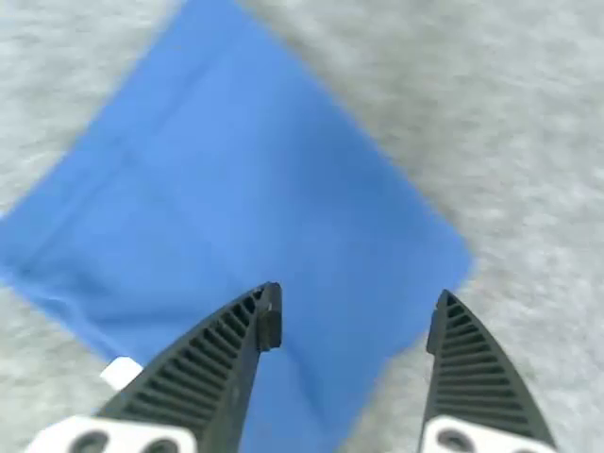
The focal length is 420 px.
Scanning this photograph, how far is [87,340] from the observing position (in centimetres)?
19.6

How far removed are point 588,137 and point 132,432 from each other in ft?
0.745

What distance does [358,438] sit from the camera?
0.671ft

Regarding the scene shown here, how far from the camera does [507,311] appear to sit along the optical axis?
20.7 centimetres

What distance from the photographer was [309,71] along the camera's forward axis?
199mm

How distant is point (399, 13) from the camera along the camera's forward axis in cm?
20.1

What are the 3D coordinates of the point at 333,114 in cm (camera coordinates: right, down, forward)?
(1.1, -5.3, 20.0)

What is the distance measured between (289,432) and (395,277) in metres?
0.089

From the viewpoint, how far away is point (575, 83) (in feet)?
0.677

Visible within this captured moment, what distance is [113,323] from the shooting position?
7.72 inches

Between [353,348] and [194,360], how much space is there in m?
0.120

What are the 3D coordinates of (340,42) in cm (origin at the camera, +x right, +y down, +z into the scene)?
(1.4, -8.6, 20.0)

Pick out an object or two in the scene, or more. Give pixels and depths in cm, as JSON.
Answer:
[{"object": "folded blue shirt", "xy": [246, 180], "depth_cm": 19.8}]

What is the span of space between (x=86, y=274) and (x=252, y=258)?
0.075 meters

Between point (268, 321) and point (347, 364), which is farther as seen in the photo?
point (347, 364)

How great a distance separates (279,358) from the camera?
20.1 centimetres

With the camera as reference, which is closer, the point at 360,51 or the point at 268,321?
the point at 268,321
